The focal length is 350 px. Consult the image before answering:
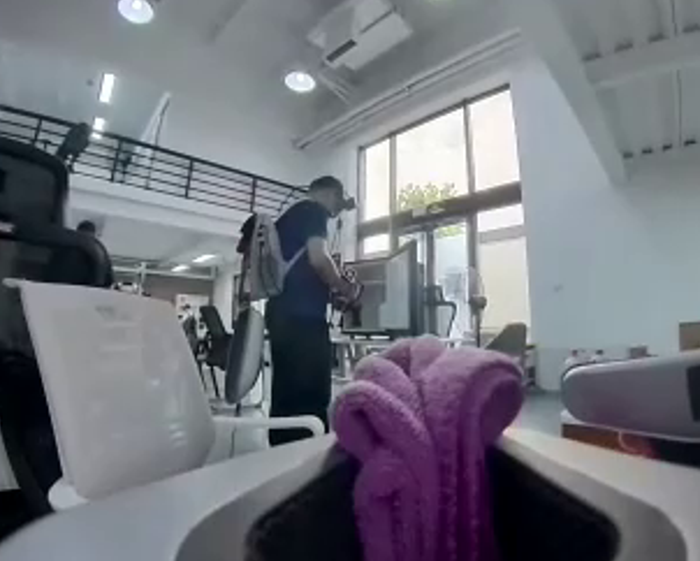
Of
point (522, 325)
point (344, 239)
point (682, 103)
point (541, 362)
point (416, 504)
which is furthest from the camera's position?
point (344, 239)

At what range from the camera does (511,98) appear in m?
4.07

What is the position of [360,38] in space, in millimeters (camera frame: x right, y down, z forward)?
(42, -3484, 4437)

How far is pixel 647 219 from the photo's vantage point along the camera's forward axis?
114.03 inches

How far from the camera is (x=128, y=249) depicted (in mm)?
5358

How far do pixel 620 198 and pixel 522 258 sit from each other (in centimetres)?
143.8

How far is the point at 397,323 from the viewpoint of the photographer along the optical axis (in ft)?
5.42

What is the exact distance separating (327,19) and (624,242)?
4.88 metres

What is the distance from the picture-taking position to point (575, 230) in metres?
3.48

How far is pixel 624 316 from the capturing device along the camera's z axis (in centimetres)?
306.8

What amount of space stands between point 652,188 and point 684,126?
2.642 feet

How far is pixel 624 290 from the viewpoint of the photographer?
10.105ft

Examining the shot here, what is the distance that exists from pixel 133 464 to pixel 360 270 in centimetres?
167.3

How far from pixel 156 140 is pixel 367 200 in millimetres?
3654

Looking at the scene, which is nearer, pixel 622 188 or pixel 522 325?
pixel 522 325

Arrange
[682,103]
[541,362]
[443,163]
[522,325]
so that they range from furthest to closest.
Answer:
1. [443,163]
2. [541,362]
3. [682,103]
4. [522,325]

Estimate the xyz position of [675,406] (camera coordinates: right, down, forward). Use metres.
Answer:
(0.113, 0.048, 0.089)

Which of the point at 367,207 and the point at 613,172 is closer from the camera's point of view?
the point at 613,172

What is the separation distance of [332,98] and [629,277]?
5.68m

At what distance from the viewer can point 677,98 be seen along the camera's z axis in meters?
1.86

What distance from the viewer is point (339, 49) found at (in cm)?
434.6

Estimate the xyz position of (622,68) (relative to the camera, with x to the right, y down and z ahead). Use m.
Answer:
(1.740, -1.410, 1.636)

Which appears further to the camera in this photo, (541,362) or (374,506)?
(541,362)
